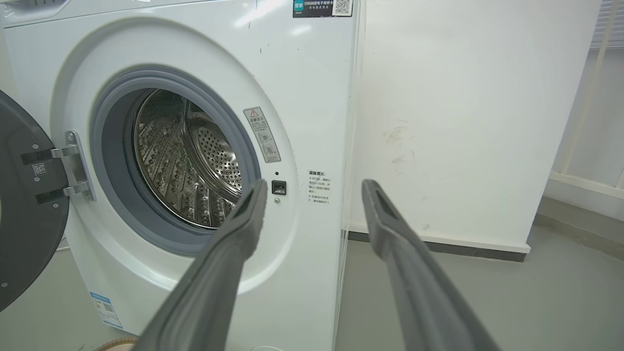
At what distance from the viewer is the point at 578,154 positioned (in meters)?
1.112

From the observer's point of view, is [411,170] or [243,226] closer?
[243,226]

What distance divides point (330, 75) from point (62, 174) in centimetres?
51.7

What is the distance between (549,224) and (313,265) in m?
1.360

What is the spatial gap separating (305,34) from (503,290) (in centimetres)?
98.7

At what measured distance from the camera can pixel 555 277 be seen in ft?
2.669

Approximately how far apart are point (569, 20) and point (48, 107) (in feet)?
4.224

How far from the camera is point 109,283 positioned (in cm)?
53.1

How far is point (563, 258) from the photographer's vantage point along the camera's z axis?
905 mm

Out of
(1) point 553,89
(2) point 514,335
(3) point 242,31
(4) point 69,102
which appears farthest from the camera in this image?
(1) point 553,89

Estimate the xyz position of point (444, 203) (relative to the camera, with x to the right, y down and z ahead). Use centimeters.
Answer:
(50.5, 11.8, 89.8)

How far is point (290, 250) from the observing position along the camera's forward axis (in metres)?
0.378

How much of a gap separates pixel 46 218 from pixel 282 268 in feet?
1.439

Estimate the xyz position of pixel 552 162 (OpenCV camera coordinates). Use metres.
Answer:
(0.814, -0.029, 0.777)

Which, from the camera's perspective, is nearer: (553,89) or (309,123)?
(309,123)

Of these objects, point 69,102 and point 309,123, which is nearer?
point 309,123

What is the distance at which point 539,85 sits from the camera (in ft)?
2.378

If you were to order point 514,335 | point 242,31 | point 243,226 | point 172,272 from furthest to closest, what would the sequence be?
1. point 514,335
2. point 172,272
3. point 242,31
4. point 243,226

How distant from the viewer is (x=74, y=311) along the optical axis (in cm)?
67.1

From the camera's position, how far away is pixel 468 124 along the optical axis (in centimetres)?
80.7

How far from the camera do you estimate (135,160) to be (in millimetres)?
521

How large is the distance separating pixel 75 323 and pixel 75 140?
1.880 feet

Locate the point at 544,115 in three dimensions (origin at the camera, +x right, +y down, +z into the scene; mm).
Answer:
(753, -180, 746)
